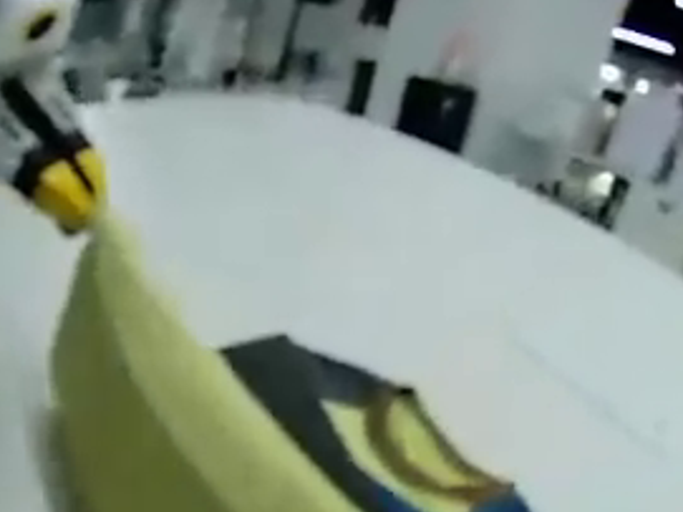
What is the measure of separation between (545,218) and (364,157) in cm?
42.3

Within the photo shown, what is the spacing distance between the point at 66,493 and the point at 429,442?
26.0 centimetres

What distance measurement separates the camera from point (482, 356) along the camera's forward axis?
0.496 m

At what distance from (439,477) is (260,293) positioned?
0.938 feet

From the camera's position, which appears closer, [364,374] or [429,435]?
[429,435]

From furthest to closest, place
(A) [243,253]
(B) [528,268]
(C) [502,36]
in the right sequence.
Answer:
(C) [502,36] → (B) [528,268] → (A) [243,253]

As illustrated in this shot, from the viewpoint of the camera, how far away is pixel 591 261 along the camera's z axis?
0.851 meters

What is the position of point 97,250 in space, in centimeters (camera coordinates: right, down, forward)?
(-13.3, -1.1, 27.0)

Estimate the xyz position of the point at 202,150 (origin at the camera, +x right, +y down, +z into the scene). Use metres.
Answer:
(-0.297, -0.237, 1.095)

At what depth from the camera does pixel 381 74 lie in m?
3.294

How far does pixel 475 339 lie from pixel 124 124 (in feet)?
3.775

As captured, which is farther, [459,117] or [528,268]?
[459,117]

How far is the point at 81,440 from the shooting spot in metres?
0.249

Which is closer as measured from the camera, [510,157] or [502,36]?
[502,36]

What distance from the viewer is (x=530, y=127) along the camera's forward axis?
8.960ft

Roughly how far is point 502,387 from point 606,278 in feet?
1.468

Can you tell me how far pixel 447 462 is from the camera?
0.345 meters

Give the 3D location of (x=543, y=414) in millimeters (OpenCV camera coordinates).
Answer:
(177, 136, 424)

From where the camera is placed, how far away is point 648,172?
2.193 meters

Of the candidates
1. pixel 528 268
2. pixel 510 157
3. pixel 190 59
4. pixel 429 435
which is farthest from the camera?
pixel 190 59

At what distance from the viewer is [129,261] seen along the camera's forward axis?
9.74 inches

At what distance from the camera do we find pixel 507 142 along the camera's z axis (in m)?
2.925

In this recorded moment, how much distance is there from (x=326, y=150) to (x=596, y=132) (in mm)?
1850
